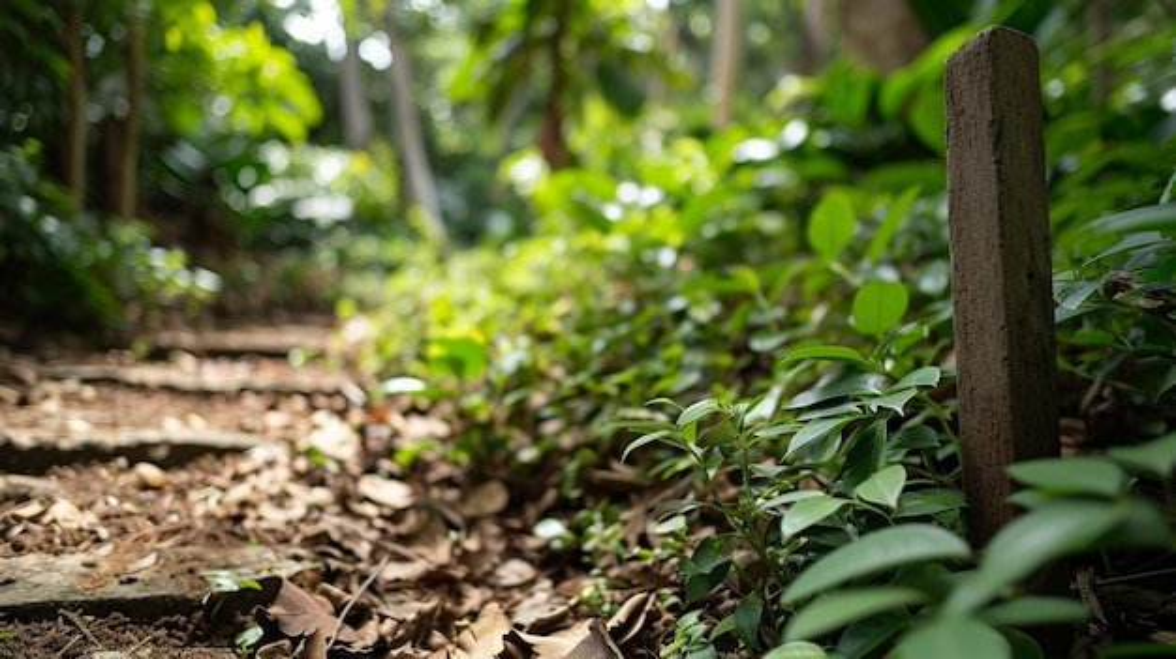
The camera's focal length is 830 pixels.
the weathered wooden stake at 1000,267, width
around 2.8 in
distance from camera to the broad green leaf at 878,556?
around 19.5 in
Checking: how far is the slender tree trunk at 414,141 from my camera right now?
around 172.2 in
